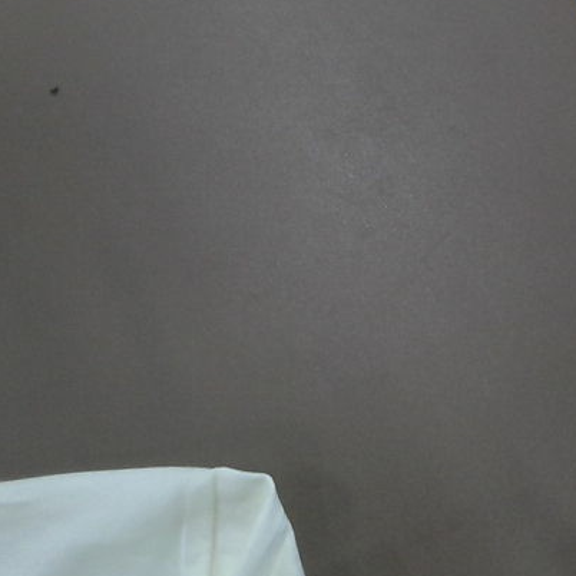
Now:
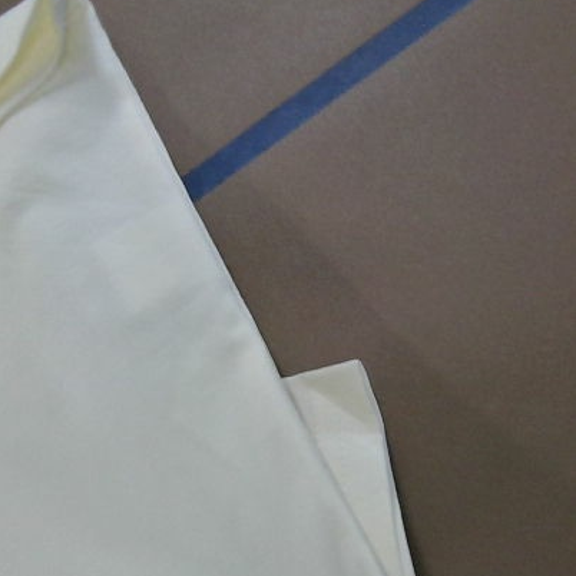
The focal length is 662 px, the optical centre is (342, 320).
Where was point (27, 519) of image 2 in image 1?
out of view
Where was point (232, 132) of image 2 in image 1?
out of view
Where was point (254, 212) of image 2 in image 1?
out of view
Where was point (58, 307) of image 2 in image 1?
out of view
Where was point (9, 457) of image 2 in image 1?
out of view
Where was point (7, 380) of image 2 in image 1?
out of view
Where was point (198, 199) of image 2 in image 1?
out of view
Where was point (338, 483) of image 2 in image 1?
out of view
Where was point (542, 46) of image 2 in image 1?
out of view
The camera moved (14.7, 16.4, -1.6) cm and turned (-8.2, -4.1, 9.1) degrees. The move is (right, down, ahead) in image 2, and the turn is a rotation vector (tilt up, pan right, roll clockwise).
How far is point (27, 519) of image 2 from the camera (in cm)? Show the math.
In image 1: out of view, so can't triangulate
Depth by eye ≈ 21.4 cm
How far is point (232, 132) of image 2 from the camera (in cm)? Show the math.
In image 1: out of view, so can't triangulate
Depth by eye ≈ 22.0 cm
